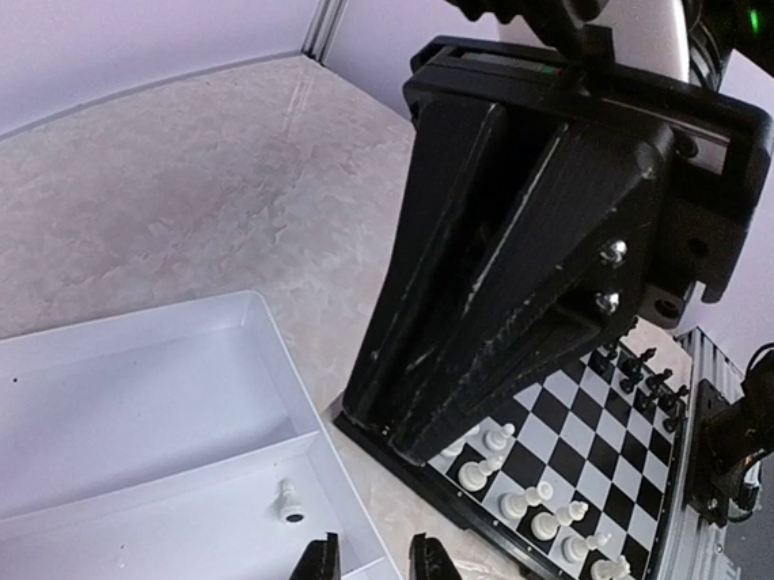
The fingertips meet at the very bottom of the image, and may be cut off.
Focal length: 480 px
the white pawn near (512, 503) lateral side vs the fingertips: right
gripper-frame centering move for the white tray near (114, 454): left by 147 mm, down by 90 mm
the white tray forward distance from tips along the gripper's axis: 123 mm
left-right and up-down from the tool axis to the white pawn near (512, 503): right by 94 mm, down by 148 mm
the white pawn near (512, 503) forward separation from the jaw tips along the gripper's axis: 144 mm
